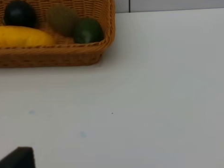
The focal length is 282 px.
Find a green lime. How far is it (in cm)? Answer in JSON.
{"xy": [88, 30], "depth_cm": 49.8}
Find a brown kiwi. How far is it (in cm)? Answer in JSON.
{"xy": [62, 17], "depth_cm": 54.8}
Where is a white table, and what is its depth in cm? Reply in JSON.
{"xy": [172, 90], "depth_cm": 46.7}
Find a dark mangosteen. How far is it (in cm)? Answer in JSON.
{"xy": [19, 13], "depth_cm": 54.8}
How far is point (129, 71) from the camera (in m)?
0.504
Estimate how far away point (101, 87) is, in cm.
47.8
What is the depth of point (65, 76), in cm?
50.1
